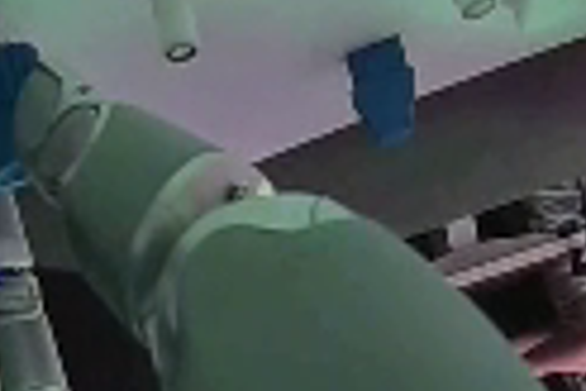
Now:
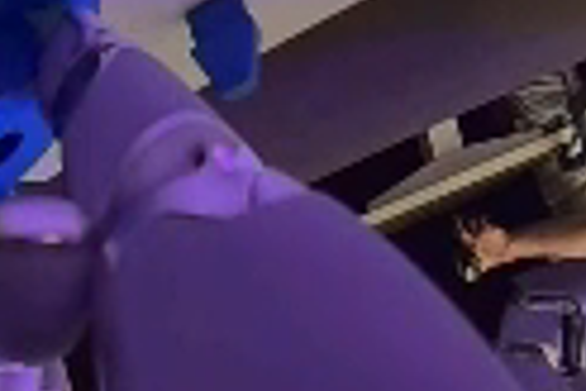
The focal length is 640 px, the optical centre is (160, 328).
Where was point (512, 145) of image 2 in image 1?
[523, 245]
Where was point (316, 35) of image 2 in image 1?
[429, 103]
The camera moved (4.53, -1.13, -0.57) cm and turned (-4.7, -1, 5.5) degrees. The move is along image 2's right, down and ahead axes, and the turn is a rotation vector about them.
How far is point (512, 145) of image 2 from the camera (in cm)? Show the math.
Match in image 1: (523, 245)
Lens distortion: too large to triangulate
Estimated depth: about 136.8 cm
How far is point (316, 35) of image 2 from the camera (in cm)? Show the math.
Match in image 1: (429, 103)
Lens distortion: too large to triangulate
Estimated depth: about 24.8 cm
